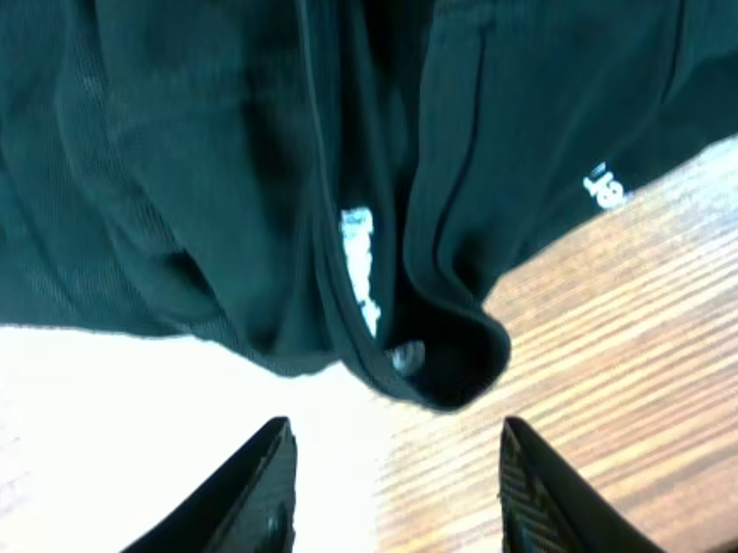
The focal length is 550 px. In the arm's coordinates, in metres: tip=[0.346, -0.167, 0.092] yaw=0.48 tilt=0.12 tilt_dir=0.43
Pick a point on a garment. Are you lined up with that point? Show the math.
Garment: pixel (240, 143)
Where the gripper would land: (372, 274)
Error right in the image ≈ -0.032 m
Error up in the image ≈ 0.034 m
Image right, in the arm's axes = (cos(yaw), sin(yaw)) = (cos(0.48), sin(0.48)) = (0.887, 0.462)
Image up, in the arm's axes = (-sin(yaw), cos(yaw)) = (-0.462, 0.887)
Move = error right × image right + error up × image up = -0.032 × (0.887, 0.462) + 0.034 × (-0.462, 0.887) = (-0.044, 0.015) m
Target = tip + move = (0.346, -0.167) + (-0.044, 0.015) = (0.302, -0.152) m
Distance to move = √((-0.044)² + 0.015²) = 0.046 m
Lined up (within 0.02 m)? 0.046 ≥ 0.02, so no
